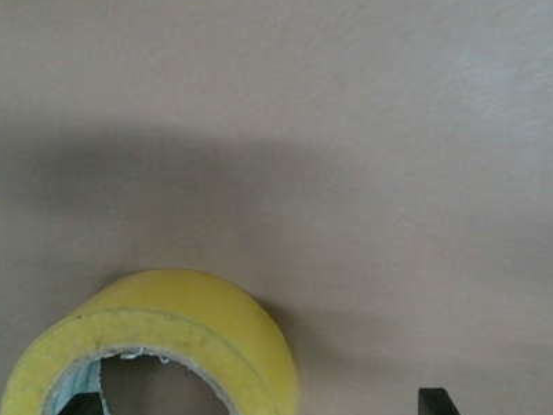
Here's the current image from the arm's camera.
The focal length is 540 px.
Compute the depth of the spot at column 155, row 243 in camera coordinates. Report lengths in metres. Around 0.222 m.
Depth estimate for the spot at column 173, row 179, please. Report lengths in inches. Around 8.5 in.
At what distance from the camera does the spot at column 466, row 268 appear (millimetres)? Around 209 mm.
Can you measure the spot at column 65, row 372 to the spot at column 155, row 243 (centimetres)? Around 5.9 cm.
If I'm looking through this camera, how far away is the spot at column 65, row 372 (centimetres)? Around 18.8 cm.
